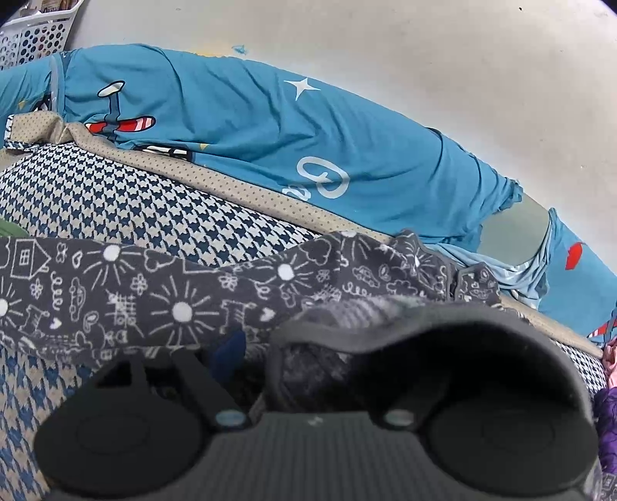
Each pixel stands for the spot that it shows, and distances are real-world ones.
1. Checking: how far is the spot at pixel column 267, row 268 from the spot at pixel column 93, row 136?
About 40.7cm
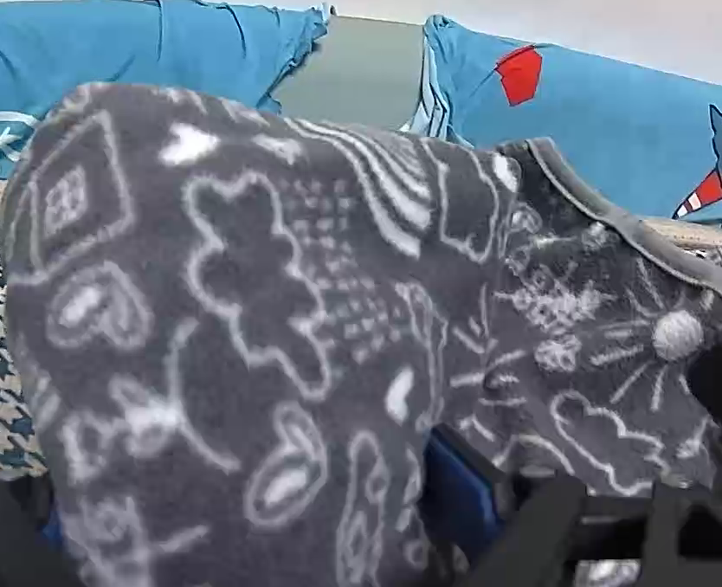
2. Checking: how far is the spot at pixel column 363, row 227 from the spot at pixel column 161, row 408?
About 6.0cm
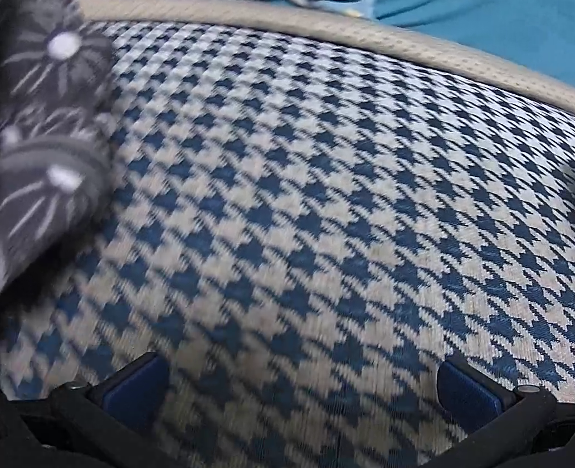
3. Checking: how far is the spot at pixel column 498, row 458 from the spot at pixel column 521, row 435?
About 1.0cm
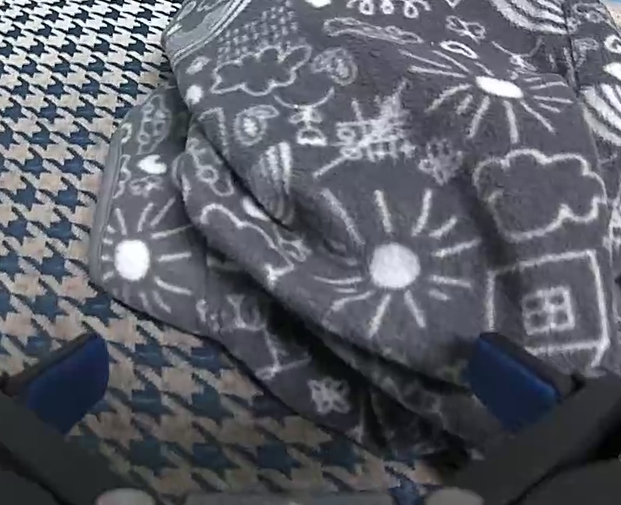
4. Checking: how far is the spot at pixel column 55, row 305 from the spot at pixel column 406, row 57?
About 18.1cm
